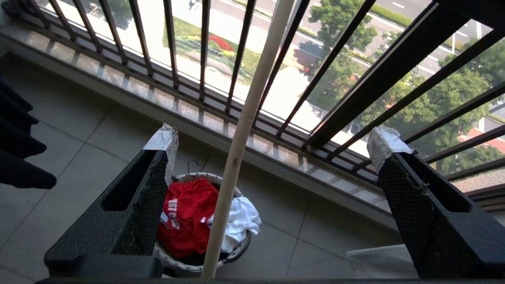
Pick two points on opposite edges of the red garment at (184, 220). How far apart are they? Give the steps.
Real span ~ 26.7 cm
Opposite edges: (177, 258), (193, 180)
Span in pixels = sqrt((193 - 177)**2 + (258 - 180)**2) = 80 px
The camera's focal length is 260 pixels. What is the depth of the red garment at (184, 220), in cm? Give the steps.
Distance from the camera = focal length * real span / span in pixels = 260 * 26.7 / 80 = 86.8 cm
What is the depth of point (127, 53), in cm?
112.3
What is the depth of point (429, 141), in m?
0.85
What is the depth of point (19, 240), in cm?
110.1
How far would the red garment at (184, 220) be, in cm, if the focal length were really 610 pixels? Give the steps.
Distance from the camera = focal length * real span / span in pixels = 610 * 26.7 / 80 = 203.6 cm
